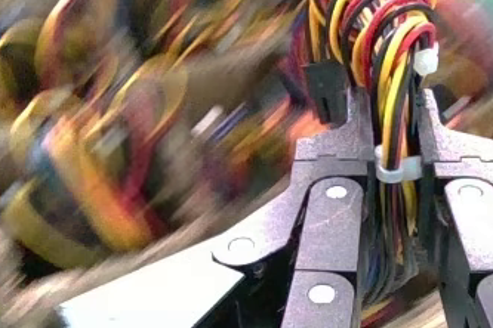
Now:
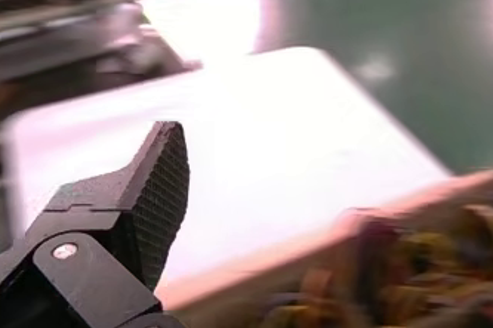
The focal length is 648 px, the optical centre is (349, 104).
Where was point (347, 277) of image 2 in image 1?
[111, 0]
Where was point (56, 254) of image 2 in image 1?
on the gripper
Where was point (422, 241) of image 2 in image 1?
out of view
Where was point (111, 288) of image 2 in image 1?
on the gripper
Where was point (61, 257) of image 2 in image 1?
on the gripper
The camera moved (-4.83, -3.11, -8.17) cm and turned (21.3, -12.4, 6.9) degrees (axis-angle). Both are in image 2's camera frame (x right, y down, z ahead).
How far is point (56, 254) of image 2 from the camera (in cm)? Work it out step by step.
In image 1: it moves with the camera, so can't triangulate
Depth: about 9.8 cm
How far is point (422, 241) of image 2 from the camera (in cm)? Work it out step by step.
In image 1: out of view, so can't triangulate
Depth: about 46.0 cm
